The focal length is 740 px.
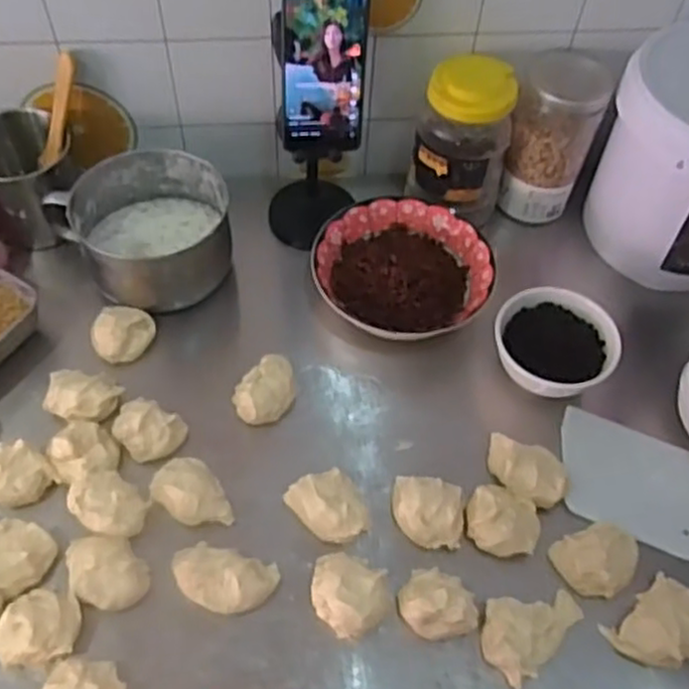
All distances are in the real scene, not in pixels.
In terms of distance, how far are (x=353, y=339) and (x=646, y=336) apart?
0.34 meters

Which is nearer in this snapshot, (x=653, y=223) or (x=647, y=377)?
(x=653, y=223)

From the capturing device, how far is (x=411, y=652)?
22.32 inches

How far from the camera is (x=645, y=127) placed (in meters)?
0.69

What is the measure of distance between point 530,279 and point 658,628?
0.52 m

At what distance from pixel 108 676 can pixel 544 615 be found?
32.7cm

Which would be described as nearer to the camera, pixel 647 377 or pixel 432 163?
pixel 432 163

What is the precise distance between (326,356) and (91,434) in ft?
0.89

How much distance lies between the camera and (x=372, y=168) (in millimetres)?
873

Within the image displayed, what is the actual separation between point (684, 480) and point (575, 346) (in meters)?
0.16

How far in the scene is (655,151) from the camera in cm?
68.3

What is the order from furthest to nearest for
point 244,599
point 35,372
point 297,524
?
point 35,372
point 297,524
point 244,599

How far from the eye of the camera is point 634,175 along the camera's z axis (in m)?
0.73

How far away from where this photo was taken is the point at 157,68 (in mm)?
740

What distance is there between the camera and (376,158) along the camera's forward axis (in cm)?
86.5

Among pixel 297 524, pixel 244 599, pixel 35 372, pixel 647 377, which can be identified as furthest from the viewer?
pixel 647 377

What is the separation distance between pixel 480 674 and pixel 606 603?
123 mm

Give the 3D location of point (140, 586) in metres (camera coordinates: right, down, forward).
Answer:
(-0.158, 0.187, 0.569)

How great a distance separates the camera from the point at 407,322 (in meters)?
0.70

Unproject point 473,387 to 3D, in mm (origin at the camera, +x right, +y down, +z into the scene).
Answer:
(131, 44, 753)

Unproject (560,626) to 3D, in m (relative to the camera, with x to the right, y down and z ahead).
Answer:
(0.168, 0.220, 0.573)

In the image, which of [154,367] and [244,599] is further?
[154,367]

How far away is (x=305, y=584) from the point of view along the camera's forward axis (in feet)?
1.92
